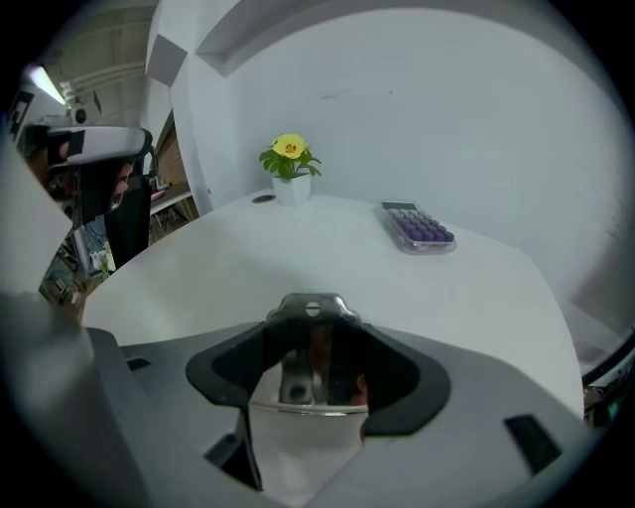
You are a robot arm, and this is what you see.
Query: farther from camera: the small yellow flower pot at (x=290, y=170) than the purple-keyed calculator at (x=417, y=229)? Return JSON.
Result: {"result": true}
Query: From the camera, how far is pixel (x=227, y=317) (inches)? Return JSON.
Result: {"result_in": 5.1}
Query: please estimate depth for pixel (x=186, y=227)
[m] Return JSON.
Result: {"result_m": 0.291}
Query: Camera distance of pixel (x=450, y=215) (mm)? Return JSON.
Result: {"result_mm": 333}
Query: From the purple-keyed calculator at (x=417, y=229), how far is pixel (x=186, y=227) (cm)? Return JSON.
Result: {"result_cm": 47.7}
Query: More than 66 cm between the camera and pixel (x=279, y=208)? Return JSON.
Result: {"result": false}
